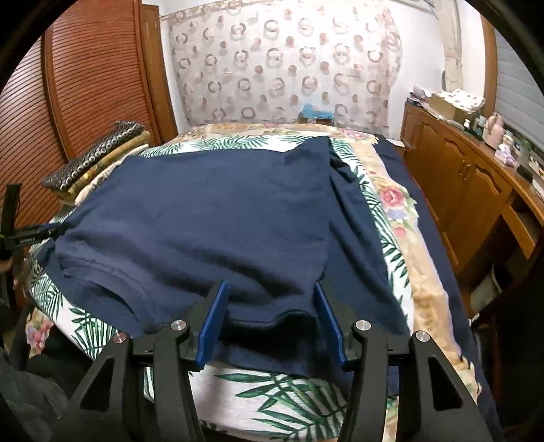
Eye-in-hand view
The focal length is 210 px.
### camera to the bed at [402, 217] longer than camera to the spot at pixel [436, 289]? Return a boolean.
true

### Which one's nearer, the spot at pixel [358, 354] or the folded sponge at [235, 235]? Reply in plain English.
I'd need a view that shows the folded sponge, and this one doesn't.

